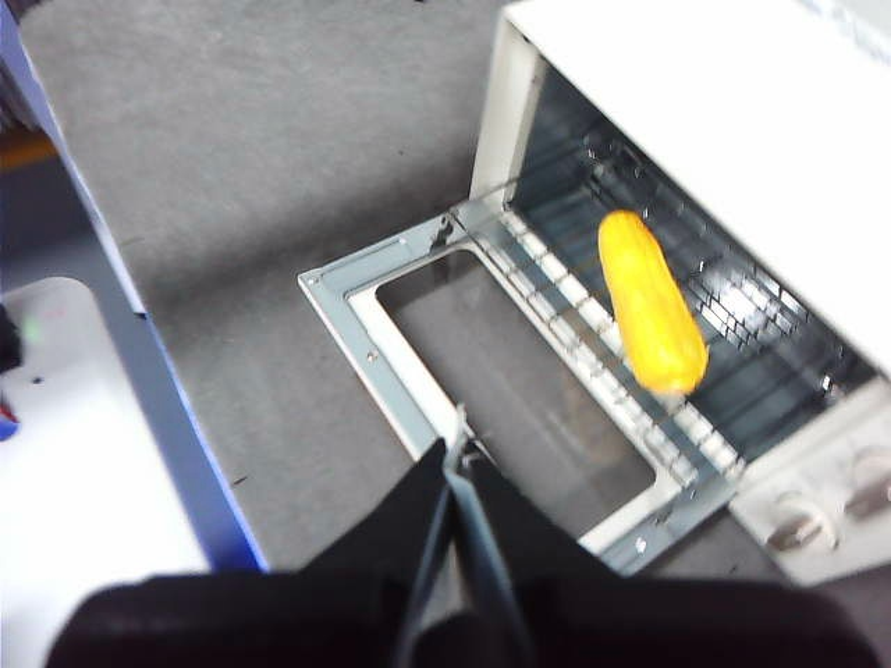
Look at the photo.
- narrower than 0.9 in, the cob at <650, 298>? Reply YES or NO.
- NO
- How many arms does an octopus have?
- Eight arms
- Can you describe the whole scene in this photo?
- A gripper points at a white toaster oven with its door lowered, standing on a grey surface. A yellow, corn-like object rests on the wire rack inside. On the left are a blue edge and a white, rounded-corner surface.
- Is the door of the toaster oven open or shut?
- The toaster oven's door is open, folded down flat in front of it.
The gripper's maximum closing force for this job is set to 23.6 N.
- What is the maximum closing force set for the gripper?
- 23.6 N
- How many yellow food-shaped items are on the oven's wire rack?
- There is one yellow item on the rack.
